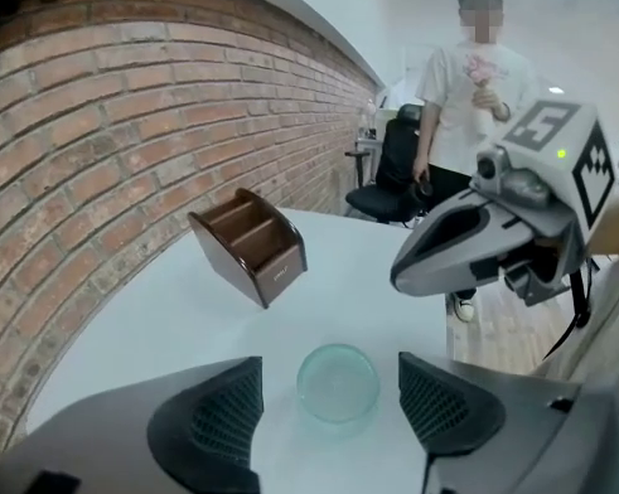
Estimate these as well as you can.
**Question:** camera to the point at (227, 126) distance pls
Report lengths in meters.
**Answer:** 0.512

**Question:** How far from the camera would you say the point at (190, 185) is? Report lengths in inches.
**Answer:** 18.1

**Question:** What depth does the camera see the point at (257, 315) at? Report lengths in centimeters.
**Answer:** 25.9

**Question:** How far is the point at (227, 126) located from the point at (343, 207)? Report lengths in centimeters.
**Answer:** 133.9

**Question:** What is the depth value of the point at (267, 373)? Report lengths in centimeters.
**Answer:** 19.2

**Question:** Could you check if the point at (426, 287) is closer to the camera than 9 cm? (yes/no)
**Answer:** No.

